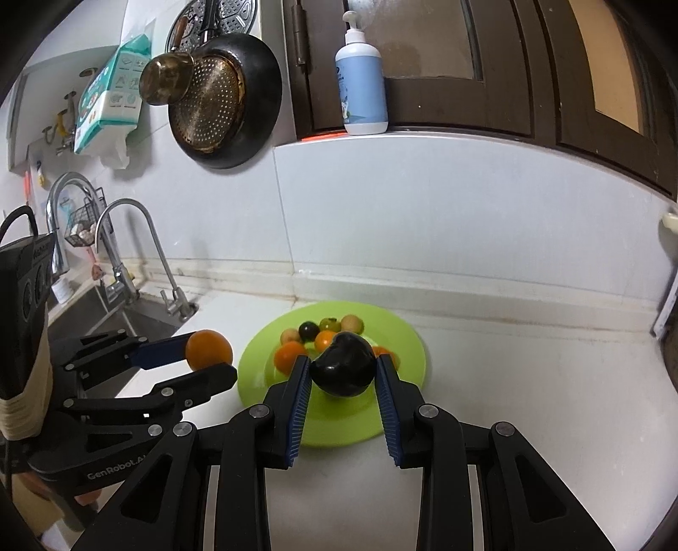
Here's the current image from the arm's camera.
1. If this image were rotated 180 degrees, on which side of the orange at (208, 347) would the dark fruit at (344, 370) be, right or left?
left
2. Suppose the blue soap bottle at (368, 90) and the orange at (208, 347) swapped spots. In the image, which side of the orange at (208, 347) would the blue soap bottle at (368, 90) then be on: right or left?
left
